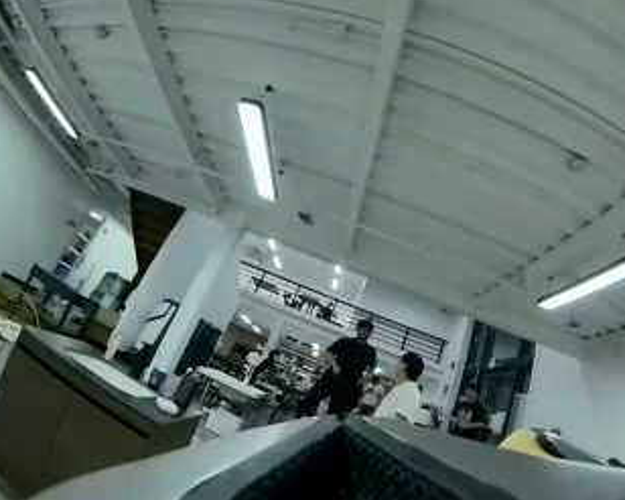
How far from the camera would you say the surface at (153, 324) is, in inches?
155.4 inches.

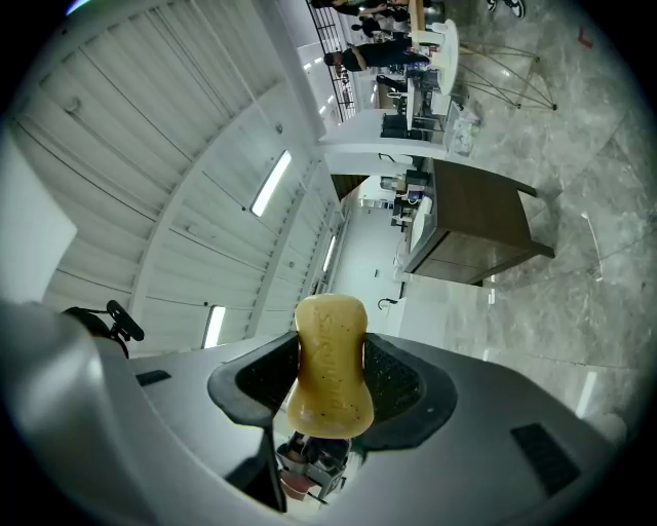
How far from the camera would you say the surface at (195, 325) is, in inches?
58.2 inches.

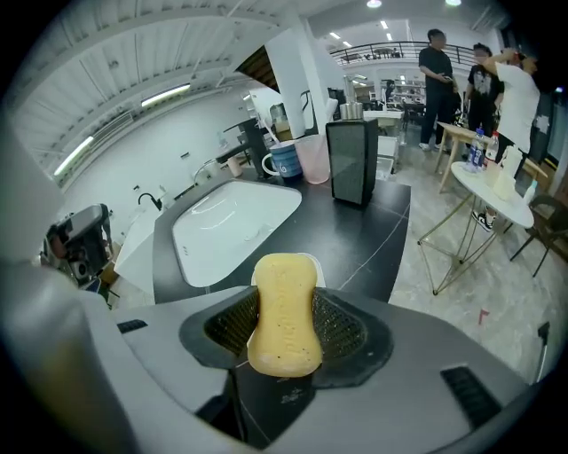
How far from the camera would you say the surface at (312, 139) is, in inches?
10.1 inches.

